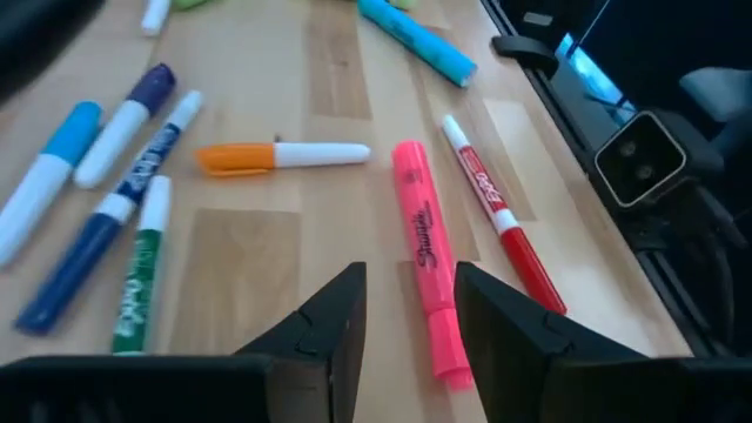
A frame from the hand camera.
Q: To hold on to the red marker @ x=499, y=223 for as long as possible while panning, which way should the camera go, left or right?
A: right
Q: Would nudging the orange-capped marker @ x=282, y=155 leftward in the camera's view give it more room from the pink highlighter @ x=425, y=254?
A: yes
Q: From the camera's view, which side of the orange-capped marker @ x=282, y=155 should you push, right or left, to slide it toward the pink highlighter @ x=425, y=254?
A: left
